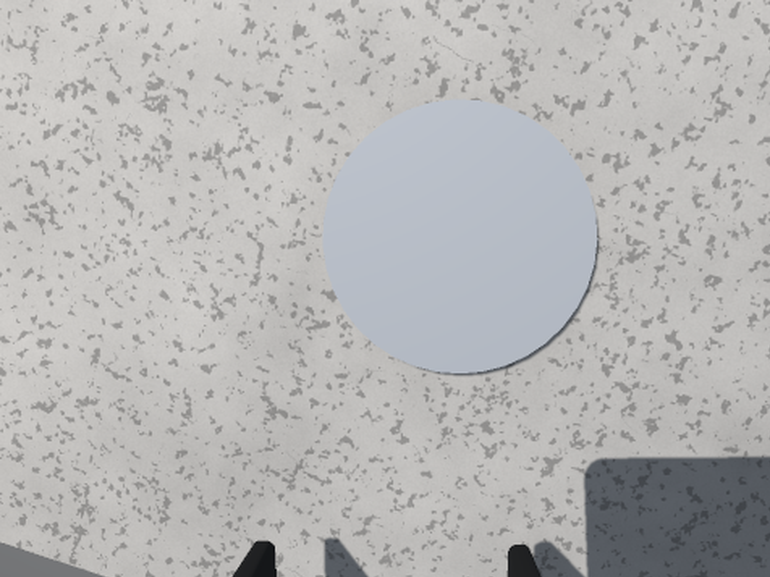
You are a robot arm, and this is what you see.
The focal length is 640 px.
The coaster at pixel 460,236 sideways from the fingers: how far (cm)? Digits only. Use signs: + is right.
2.1
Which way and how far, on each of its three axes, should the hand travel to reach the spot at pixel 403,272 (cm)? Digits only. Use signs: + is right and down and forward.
0.3, -8.3, 3.3
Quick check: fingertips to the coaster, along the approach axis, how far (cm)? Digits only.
3.2
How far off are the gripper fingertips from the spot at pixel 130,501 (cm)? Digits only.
10.7
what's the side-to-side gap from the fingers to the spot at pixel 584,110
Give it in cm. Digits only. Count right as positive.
5.8
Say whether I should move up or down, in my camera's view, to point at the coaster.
up
